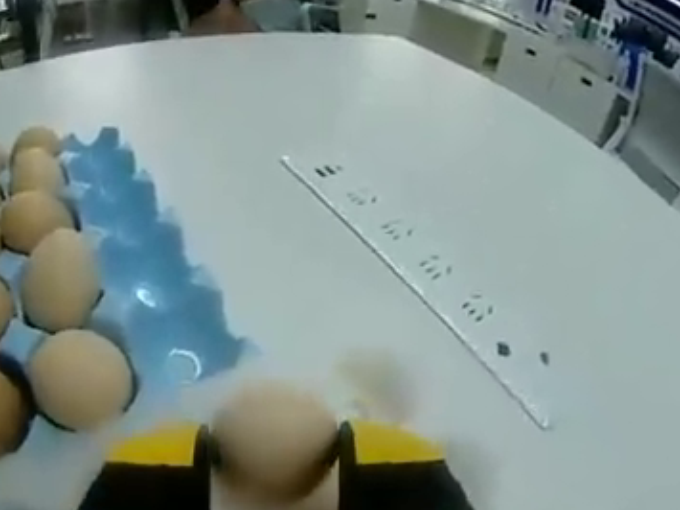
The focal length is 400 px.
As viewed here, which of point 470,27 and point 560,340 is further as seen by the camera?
point 470,27

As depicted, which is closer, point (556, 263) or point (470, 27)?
point (556, 263)

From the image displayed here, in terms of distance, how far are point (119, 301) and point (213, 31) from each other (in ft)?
6.11

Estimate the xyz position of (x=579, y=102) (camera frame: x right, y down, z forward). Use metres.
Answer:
(1.418, -0.833, 1.911)

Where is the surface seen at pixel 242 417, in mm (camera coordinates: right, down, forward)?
(-26, 46, 104)

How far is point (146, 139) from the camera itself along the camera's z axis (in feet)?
1.08

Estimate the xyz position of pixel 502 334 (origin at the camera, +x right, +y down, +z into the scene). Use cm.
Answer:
(10.7, 5.2, 24.5)

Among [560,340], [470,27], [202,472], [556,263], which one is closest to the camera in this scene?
[202,472]

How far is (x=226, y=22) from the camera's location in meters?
1.59

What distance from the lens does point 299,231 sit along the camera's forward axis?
0.28 meters

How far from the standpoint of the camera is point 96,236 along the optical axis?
180 millimetres

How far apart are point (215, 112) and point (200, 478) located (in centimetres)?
39.3

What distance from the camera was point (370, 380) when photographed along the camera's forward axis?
0.17 meters

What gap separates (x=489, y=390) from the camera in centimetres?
21.1

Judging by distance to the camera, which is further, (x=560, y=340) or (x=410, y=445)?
(x=560, y=340)

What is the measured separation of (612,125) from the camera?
6.182 feet

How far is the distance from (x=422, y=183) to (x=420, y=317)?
0.532ft

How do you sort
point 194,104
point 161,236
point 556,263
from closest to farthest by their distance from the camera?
1. point 161,236
2. point 556,263
3. point 194,104

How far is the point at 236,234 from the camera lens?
26.0cm

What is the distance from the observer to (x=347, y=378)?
0.17m

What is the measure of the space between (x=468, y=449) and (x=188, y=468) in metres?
0.15

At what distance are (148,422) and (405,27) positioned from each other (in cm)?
317.6

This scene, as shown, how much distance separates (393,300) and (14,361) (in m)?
0.21
